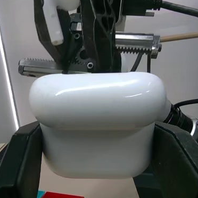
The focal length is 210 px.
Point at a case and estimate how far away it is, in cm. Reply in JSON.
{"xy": [96, 126], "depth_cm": 7.9}
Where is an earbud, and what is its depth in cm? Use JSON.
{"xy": [56, 15], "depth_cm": 11.8}
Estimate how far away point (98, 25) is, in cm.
11.0
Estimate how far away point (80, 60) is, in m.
0.141
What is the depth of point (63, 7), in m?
0.119
